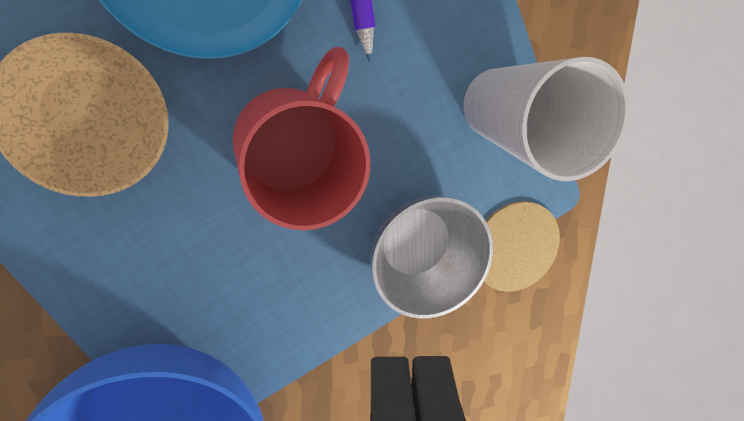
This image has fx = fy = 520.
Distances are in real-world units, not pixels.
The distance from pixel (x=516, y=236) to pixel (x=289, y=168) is 222 mm.
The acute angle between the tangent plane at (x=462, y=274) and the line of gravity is 25 degrees.
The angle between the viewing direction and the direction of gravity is 24 degrees.
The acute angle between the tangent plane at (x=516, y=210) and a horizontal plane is 0 degrees.
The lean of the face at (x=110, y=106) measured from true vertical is 90 degrees.
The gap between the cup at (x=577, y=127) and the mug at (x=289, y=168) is 99 mm.
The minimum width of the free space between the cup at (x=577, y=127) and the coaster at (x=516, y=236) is 65 mm.
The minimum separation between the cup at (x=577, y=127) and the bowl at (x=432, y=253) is 51 mm.
